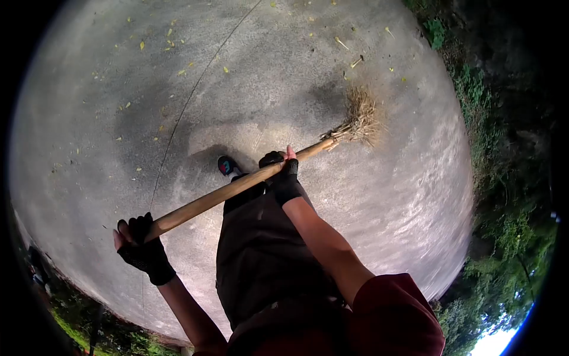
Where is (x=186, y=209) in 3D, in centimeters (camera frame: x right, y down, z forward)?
(-19.4, 6.7, 31.7)

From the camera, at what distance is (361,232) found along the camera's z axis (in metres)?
1.721

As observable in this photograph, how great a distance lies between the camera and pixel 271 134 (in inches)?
44.46

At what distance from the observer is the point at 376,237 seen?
72.17 inches

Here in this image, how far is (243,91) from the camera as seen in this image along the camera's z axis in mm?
993

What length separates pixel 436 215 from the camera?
2.246m

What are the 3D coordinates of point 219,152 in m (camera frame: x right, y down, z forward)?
(-0.416, -0.144, 1.087)

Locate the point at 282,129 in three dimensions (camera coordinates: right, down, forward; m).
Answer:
(-0.019, -0.291, 1.140)

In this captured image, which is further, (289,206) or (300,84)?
(300,84)

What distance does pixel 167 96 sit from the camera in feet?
2.853

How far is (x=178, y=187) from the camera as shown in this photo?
107.6cm

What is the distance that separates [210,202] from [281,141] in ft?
2.831

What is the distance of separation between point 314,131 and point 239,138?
493mm

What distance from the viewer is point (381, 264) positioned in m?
2.166

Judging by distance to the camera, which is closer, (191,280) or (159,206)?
(159,206)

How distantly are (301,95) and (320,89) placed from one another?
141 millimetres

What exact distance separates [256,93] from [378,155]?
3.600 feet

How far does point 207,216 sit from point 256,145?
0.617m

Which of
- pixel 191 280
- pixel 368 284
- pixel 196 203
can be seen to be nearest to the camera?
pixel 368 284

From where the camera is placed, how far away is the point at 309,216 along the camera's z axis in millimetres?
415

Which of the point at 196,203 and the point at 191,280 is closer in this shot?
the point at 196,203

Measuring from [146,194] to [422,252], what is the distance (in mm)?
4215

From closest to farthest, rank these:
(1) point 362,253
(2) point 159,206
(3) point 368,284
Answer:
(3) point 368,284 → (2) point 159,206 → (1) point 362,253
